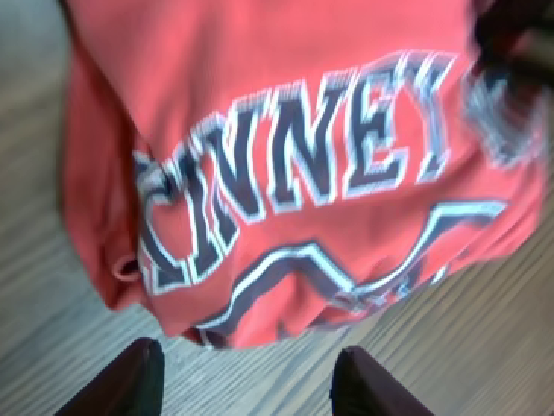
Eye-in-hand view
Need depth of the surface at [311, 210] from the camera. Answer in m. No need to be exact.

0.15 m

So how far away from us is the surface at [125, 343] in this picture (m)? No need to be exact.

0.19 m

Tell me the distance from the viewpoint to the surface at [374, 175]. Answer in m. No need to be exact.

0.16 m

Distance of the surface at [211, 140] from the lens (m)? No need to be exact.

0.13 m

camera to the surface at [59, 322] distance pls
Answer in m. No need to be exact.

0.17 m

